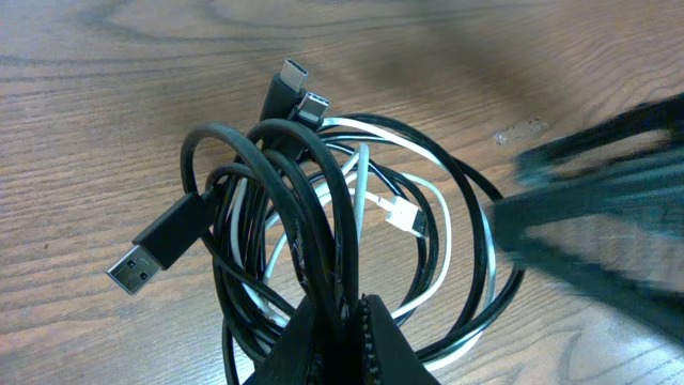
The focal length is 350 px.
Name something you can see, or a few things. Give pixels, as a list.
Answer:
- USB-A plug [151, 251]
- black cable [322, 203]
- white cable [448, 229]

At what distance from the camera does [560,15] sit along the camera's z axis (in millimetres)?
450

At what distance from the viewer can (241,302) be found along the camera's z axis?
144 mm

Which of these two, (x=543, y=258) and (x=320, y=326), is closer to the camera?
(x=320, y=326)

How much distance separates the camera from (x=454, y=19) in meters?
0.40

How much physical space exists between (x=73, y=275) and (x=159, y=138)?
0.404 feet

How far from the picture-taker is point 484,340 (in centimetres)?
34.0

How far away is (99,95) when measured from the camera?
11.25 inches

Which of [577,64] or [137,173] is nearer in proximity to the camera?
[137,173]

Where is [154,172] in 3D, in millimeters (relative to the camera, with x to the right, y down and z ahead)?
(-158, -17, 287)

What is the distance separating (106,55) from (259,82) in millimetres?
128

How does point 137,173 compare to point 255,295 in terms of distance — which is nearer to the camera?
point 255,295

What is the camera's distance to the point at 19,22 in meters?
0.28

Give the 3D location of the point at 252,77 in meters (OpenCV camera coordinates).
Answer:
(-0.086, -0.108, 0.324)

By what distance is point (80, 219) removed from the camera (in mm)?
267

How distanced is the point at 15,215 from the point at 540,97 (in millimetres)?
522

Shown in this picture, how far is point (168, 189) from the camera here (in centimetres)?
28.7

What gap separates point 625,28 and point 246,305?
0.61m
